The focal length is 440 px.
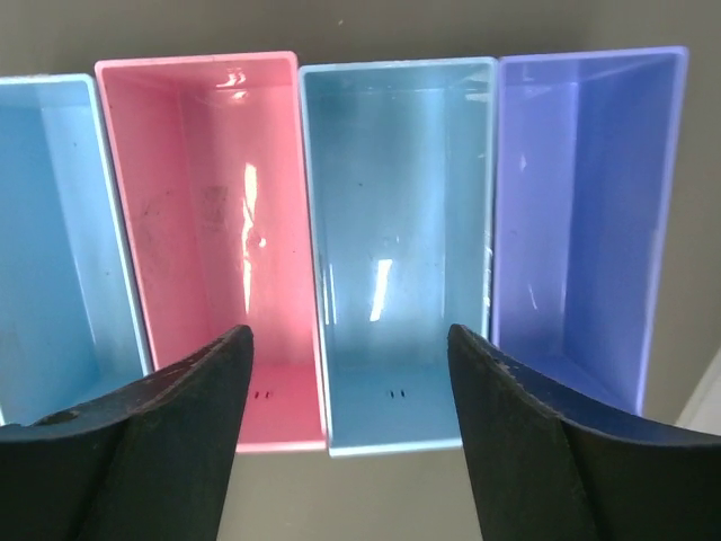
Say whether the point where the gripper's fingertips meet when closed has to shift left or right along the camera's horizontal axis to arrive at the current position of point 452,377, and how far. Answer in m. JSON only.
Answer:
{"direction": "right", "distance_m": 0.033}

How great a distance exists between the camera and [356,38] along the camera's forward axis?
0.22 metres

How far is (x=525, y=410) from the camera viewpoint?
0.08m

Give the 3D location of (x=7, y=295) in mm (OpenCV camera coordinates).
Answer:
(-163, 10, 201)

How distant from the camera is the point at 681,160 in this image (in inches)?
9.76

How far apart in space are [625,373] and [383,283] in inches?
5.14

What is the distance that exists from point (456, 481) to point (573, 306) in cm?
14.6

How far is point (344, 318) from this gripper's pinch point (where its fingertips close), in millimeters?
114

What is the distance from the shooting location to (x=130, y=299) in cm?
18.1

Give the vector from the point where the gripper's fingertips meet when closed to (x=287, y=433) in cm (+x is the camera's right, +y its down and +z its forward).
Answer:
(-3.0, 5.4, 5.7)

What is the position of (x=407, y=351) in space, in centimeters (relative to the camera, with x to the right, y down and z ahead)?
(2.9, 4.7, 26.9)

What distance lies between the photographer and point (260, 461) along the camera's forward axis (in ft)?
0.96

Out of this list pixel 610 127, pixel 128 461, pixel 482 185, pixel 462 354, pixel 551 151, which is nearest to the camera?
pixel 128 461

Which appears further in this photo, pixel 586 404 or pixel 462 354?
pixel 462 354

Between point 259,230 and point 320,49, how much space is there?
0.326 ft

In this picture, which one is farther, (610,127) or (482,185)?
(610,127)

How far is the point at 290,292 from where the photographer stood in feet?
0.83

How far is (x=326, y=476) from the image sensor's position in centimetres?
29.6

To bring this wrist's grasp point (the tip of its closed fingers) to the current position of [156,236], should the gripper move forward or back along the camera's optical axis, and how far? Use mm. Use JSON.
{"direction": "forward", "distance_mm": 47}

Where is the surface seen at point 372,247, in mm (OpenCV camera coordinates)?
(7, -15, 251)

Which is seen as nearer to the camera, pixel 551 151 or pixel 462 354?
pixel 462 354

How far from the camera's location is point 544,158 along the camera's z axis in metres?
0.24

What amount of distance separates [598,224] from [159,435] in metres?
0.22

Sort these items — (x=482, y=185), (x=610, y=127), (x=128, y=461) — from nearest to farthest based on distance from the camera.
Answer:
(x=128, y=461) → (x=482, y=185) → (x=610, y=127)

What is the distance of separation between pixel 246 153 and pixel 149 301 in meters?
0.09

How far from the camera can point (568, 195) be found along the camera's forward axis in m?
0.25

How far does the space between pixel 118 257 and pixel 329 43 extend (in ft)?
0.53
